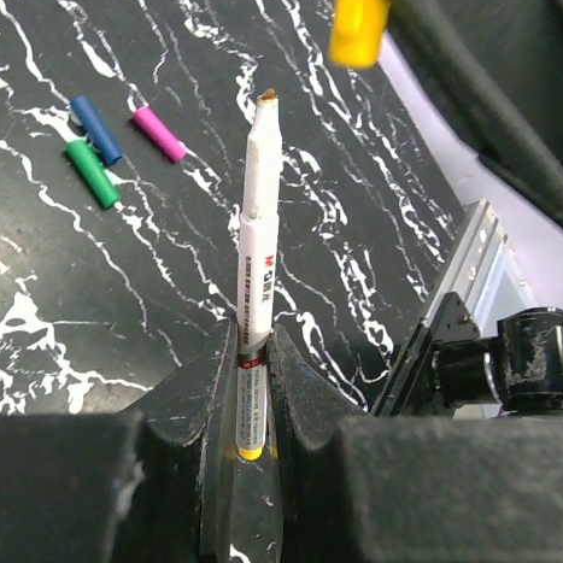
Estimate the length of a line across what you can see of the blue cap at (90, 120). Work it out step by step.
True size: about 4.4 cm
Endpoints: (75, 96), (115, 162)
Size in the image = sqrt((115 - 75)^2 + (162 - 96)^2) = 77 px
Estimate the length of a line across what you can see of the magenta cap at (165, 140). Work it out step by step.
True size: about 4.3 cm
Endpoints: (136, 109), (182, 158)
Size in the image = sqrt((182 - 136)^2 + (158 - 109)^2) = 67 px
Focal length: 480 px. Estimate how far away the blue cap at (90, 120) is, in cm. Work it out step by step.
Distance = focal length * true size / size in the image = 480 * 4.4 / 77 = 27.4 cm
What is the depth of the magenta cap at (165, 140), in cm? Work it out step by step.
Distance = focal length * true size / size in the image = 480 * 4.3 / 67 = 30.8 cm
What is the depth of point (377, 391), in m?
0.412
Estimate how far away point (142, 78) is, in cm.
32.6
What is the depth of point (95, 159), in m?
0.279
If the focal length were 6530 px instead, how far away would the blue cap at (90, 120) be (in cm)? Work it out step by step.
Distance = focal length * true size / size in the image = 6530 * 4.4 / 77 = 373.1 cm
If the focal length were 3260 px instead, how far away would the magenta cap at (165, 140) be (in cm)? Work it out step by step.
Distance = focal length * true size / size in the image = 3260 * 4.3 / 67 = 209.2 cm
